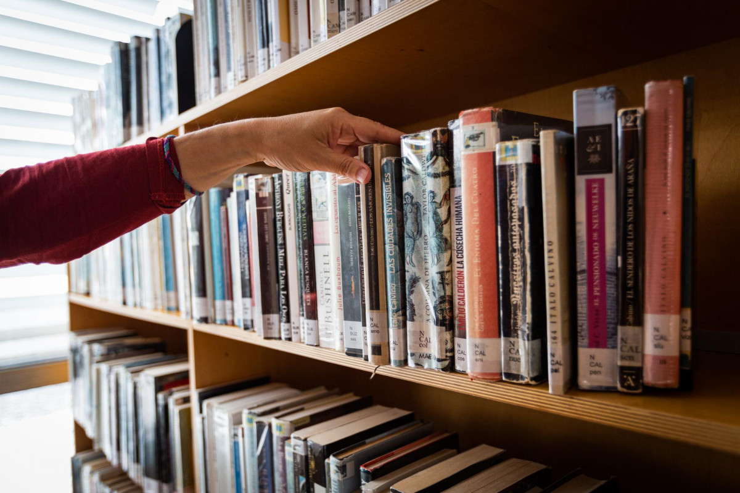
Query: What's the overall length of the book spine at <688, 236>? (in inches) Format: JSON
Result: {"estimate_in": 7.9}
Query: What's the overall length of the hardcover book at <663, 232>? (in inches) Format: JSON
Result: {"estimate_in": 7.7}
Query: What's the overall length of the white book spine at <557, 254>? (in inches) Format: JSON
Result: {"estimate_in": 7.1}
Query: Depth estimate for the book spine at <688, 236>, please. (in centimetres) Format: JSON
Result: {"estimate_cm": 38.3}
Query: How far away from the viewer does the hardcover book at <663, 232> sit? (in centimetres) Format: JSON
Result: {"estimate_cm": 38.0}
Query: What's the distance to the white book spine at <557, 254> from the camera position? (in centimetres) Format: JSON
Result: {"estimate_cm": 40.9}
